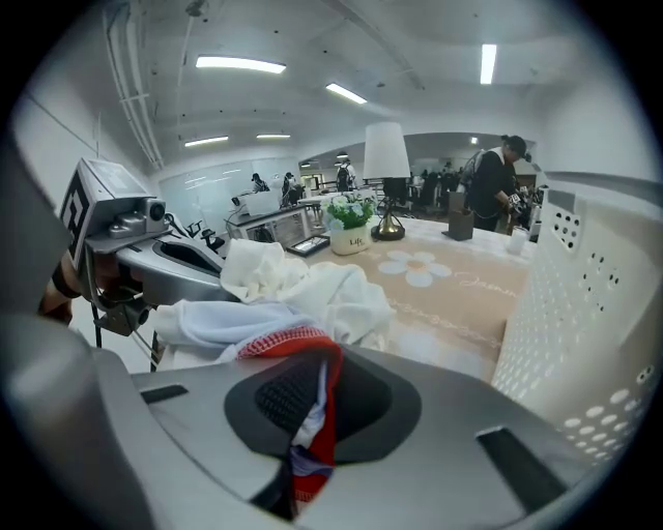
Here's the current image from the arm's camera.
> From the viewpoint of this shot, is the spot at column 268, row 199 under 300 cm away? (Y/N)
Y
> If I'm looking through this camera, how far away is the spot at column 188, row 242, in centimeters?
about 12.5 cm
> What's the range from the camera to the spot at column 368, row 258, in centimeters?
about 43.1 cm
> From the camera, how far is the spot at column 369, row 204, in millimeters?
about 411 mm
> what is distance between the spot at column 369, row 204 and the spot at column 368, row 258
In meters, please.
about 0.151 m
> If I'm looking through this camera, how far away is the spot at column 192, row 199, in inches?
about 136.2 in
